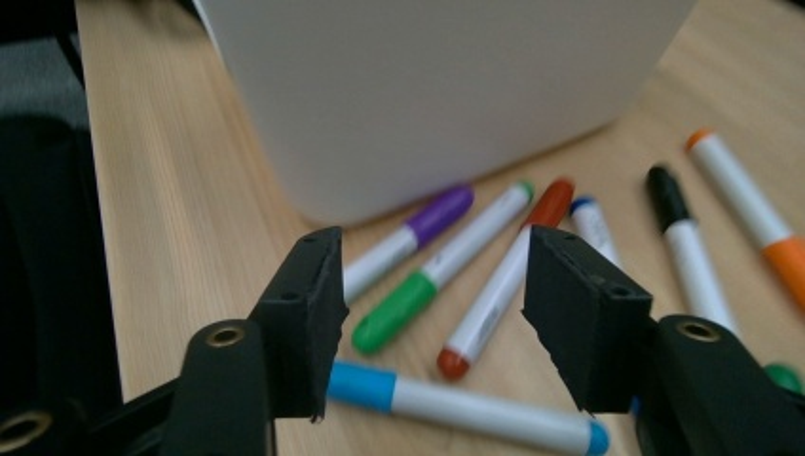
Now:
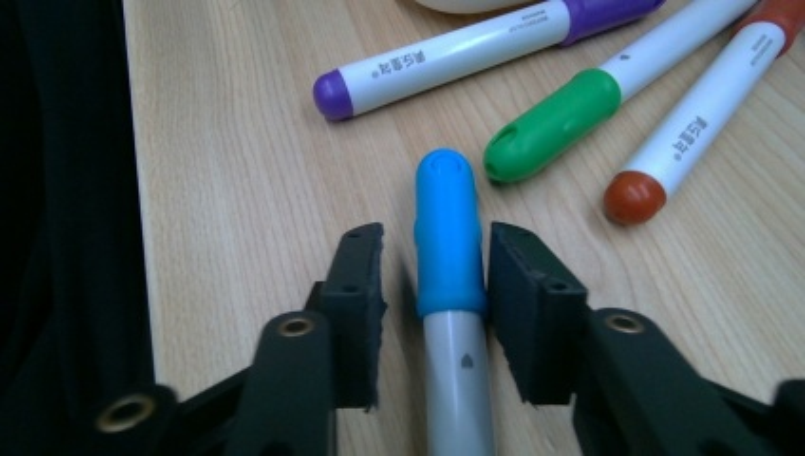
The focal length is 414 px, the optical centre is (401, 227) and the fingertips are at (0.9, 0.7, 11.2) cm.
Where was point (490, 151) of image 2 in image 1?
[354, 335]
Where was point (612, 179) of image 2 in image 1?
[440, 351]
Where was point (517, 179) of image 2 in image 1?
[375, 348]
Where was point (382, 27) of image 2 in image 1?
[290, 236]
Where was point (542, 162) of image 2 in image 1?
[390, 336]
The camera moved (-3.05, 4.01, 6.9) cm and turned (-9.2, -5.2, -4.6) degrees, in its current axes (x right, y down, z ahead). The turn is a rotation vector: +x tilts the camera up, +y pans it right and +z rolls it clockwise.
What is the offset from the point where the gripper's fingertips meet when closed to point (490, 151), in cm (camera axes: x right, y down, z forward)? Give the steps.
Same point in image 1: (354, 335)
Lens distortion: small
Corrected for the turn = (354, 335) rotated by (9.2, 5.2, 4.6) degrees = (387, 263)
Parallax in y = 263 - 151 = 112 px
Pixels from centre = 263 - 227 = 36 px
Depth = (focal length × move down - pixels from centre × move ahead) / parallax = (414 × 4.01 - 36 × 6.9) / 112 = (1660.14 - 248.4) / 112 = 1411.74 / 112 = 12.6 cm
Right of the camera = (x - centre x) × depth / focal length = (490 - 401) × 12.6 / 414 = 2.7 cm
Down from the camera = (y - centre y) × depth / focal length = (151 - 227) × 12.6 / 414 = -2.3 cm
Offset = (right, down, depth) - fingertips = (2.7, -2.3, 12.6) - (0.9, 0.7, 11.2) = (1.8, -3.0, 1.4) cm
Between the fingers? no
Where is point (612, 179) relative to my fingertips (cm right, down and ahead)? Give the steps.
Same point in image 1: (440, 351)
Lens distortion: small
Corrected for the turn = (440, 351) rotated by (9.2, 5.2, 4.6) degrees = (469, 286)
Parallax in x = 469 - 612 = -143 px
Pixels from centre = 469 - 401 = 68 px
Depth = (focal length × move right - pixels from centre × move ahead) / parallax = (414 × (-3.05) - 68 × 6.9) / (-143) = (-1262.7 - 469.2) / (-143) = -1731.9 / (-143) = 12.1 cm
Right of the camera = (x - centre x) × depth / focal length = (612 - 401) × 12.1 / 414 = 6.2 cm
Down from the camera = (y - centre y) × depth / focal length = (179 - 227) × 12.1 / 414 = -1.4 cm
Offset = (right, down, depth) - fingertips = (6.2, -1.4, 12.1) - (0.9, 0.7, 11.2) = (5.3, -2.1, 0.9) cm
Between the fingers? no
